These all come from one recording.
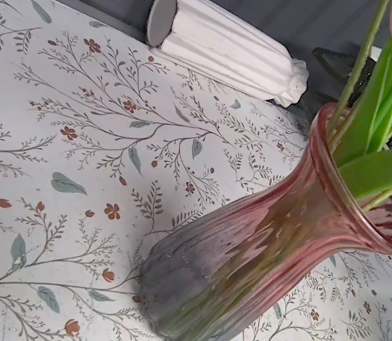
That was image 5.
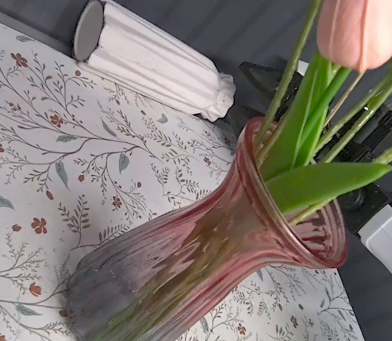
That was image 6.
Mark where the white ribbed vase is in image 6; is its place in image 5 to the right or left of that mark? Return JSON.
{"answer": "right"}

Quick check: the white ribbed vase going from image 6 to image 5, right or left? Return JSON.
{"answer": "right"}

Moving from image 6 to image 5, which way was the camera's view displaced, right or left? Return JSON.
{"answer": "left"}

